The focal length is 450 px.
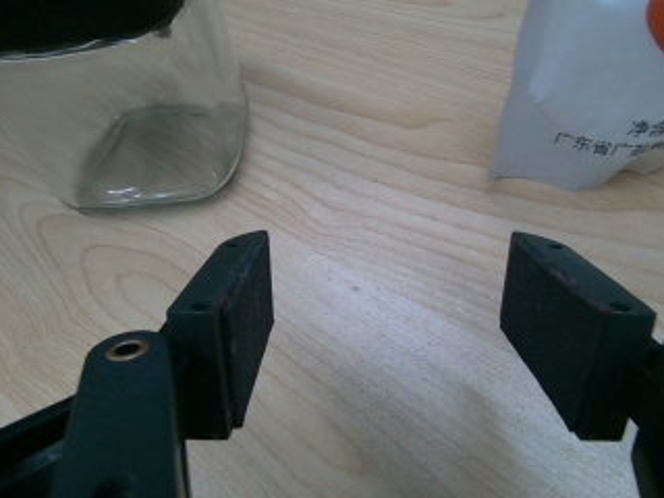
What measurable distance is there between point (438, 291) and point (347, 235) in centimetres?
3.8

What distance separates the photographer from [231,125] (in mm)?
171

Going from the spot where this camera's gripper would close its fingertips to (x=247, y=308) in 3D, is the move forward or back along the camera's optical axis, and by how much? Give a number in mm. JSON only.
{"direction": "back", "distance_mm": 29}

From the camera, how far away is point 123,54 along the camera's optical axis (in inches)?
4.91

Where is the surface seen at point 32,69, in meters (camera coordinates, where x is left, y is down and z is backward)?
(0.081, -0.049, -0.125)

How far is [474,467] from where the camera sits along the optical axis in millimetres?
107

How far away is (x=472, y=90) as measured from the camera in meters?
0.199

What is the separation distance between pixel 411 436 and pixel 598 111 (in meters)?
0.108

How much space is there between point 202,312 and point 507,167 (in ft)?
0.423

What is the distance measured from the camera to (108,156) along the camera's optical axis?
0.154 metres

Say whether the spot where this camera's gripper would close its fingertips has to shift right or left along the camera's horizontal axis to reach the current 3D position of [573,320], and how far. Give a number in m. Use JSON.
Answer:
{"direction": "right", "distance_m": 0.026}

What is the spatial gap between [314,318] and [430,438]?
0.156 ft

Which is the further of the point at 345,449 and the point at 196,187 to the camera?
the point at 196,187

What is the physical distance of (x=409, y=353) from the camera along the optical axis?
127 mm

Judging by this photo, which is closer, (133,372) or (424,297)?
(133,372)

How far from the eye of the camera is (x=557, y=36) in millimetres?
121

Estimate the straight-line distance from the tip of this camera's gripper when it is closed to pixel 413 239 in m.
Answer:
0.043

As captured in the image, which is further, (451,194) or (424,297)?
(451,194)

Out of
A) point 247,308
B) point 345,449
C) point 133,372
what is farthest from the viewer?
point 345,449

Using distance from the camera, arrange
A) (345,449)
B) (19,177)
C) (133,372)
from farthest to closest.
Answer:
1. (19,177)
2. (345,449)
3. (133,372)

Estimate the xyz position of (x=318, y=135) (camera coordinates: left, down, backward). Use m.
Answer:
(0.005, -0.048, -0.192)

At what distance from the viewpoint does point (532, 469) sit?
105 millimetres

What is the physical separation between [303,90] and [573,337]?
0.176 m

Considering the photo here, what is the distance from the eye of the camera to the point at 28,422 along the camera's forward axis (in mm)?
63

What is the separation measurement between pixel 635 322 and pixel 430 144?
0.128 meters

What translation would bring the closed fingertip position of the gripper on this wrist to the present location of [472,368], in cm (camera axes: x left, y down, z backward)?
(-2.5, 2.6, -1.0)

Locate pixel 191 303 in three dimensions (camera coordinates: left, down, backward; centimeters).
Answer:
(2.2, 0.9, -7.1)
